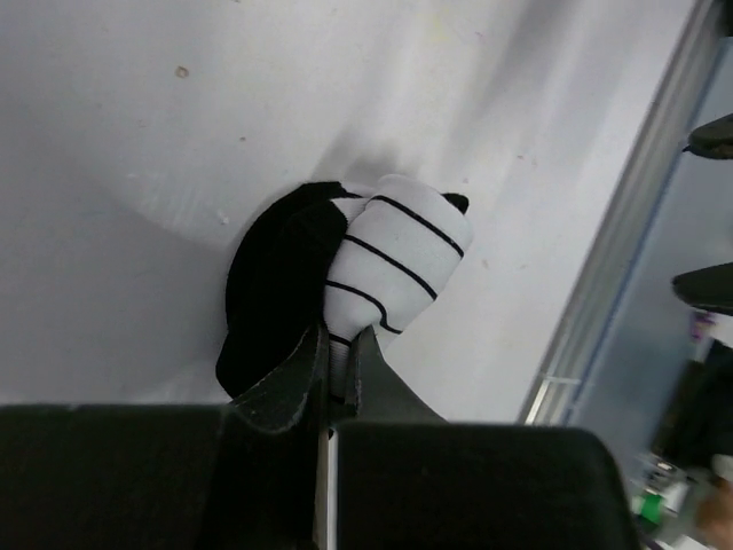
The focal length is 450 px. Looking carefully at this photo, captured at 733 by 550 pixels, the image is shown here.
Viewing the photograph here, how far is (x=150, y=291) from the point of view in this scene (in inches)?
4.83

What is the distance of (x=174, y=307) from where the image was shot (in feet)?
0.422

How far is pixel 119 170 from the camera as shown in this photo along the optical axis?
10.9 cm

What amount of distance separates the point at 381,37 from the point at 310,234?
0.238 ft

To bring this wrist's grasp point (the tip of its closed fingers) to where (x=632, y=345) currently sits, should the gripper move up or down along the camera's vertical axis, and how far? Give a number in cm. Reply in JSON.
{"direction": "down", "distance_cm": 4.8}

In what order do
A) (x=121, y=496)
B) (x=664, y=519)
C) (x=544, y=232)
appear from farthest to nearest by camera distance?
(x=664, y=519) → (x=544, y=232) → (x=121, y=496)

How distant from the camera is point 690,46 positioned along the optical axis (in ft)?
1.043

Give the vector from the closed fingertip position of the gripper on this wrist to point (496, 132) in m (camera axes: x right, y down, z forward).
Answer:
(0.066, -0.084, 0.054)

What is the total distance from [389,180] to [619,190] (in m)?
0.247

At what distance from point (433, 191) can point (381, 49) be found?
0.055m

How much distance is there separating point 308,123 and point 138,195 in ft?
0.181

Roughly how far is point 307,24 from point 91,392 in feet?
0.394

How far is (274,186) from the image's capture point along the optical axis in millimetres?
138

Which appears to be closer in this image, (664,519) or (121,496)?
(121,496)

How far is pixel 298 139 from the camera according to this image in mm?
139

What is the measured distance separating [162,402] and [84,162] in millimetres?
74

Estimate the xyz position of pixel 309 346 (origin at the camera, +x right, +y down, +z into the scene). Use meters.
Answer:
(-0.014, 0.018, 0.116)

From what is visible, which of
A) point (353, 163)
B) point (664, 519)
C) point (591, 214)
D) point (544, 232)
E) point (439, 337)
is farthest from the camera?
point (664, 519)

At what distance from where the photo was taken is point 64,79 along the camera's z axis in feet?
0.319

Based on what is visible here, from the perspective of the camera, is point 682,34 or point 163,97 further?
point 682,34

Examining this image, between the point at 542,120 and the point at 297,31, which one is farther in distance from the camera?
the point at 542,120

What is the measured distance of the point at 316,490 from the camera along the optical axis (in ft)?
0.235

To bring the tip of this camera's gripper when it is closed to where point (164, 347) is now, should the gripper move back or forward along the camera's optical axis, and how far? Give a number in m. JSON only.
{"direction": "back", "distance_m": 0.019}

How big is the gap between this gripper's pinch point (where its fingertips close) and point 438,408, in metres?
0.113

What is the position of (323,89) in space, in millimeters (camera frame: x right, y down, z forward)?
(-13, -59, 140)

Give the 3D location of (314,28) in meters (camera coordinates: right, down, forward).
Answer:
(-0.015, -0.074, 0.132)

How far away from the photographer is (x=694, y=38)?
1.044ft
